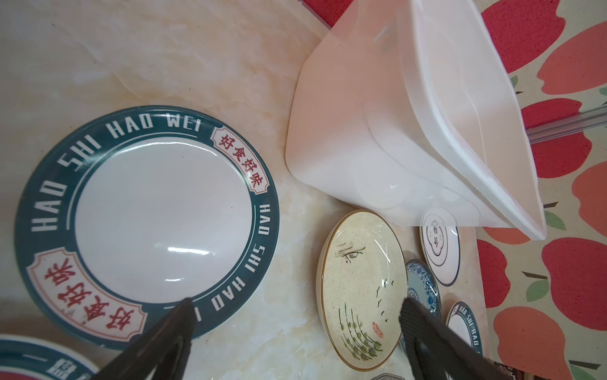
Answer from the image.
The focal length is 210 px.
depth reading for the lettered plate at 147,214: 0.17 m
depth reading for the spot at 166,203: 0.18 m
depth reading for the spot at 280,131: 0.28 m
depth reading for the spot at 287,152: 0.27 m
